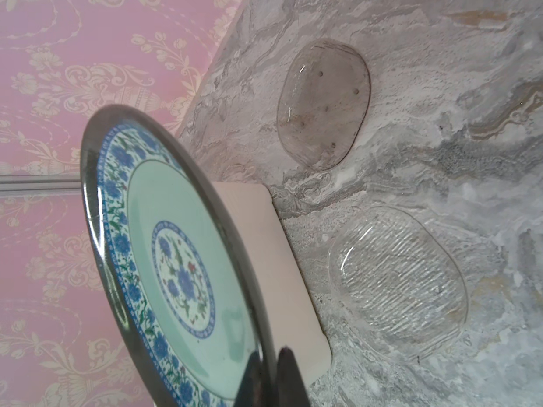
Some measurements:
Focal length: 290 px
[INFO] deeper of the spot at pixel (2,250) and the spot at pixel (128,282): The spot at pixel (2,250)
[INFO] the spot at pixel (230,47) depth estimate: 55.0 centimeters
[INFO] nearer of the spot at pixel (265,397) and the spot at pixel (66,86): The spot at pixel (265,397)
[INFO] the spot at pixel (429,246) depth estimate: 29.8 centimeters
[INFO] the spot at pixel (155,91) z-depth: 65.4 centimeters
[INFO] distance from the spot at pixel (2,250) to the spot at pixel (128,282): 75.1 centimeters
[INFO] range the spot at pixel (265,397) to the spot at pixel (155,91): 69.3 centimeters
